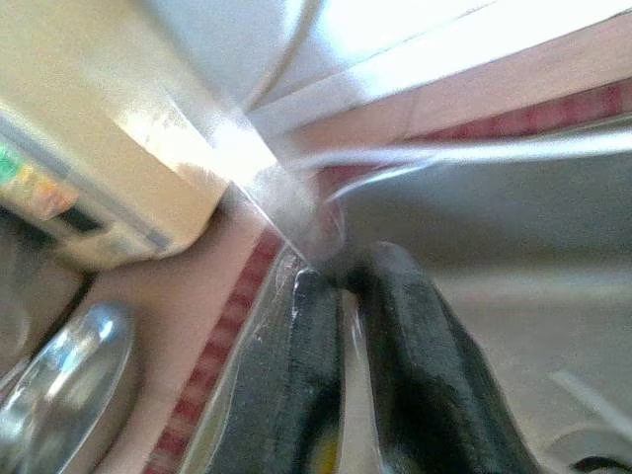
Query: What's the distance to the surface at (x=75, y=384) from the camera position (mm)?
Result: I'd say 317 millimetres.
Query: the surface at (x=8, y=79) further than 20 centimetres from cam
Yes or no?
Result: Yes.
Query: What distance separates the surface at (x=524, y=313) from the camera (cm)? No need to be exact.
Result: 31 centimetres.
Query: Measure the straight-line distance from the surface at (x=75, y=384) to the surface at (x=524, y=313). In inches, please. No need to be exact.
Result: About 15 inches.
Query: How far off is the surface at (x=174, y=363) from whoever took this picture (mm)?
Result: 275 millimetres from the camera.
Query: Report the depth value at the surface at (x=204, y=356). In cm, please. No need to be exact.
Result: It's 26 centimetres away.
